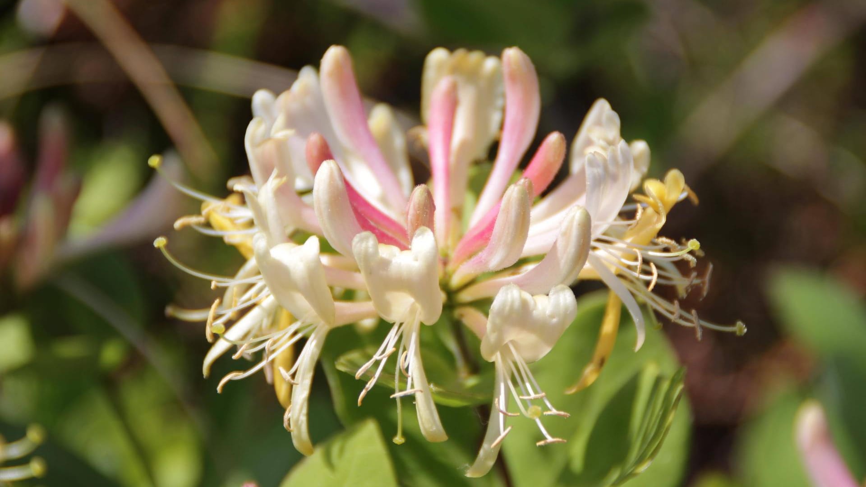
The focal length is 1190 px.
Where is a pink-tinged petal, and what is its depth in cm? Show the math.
Location: (512, 126)
Endpoints: (476, 222), (527, 56)
Apparent size = sqrt((527 - 476)^2 + (222 - 56)^2) = 174 px
Physical size: about 2.2 cm
Depth = focal length * physical size / apparent size = 1190 * 2.2 / 174 = 15.0 cm
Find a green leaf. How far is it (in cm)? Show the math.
Location: (606, 412)
Endpoints: (544, 485), (663, 334)
Apparent size = sqrt((663 - 544)^2 + (485 - 334)^2) = 192 px
Physical size: about 2.5 cm
Depth = focal length * physical size / apparent size = 1190 * 2.5 / 192 = 15.5 cm
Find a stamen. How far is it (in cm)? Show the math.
Location: (185, 268)
Endpoints: (153, 244), (232, 282)
Apparent size = sqrt((232 - 153)^2 + (282 - 244)^2) = 88 px
Physical size: about 1.1 cm
Depth = focal length * physical size / apparent size = 1190 * 1.1 / 88 = 14.9 cm
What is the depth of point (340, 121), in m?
0.152
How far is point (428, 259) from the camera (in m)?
0.125
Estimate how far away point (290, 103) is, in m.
0.151
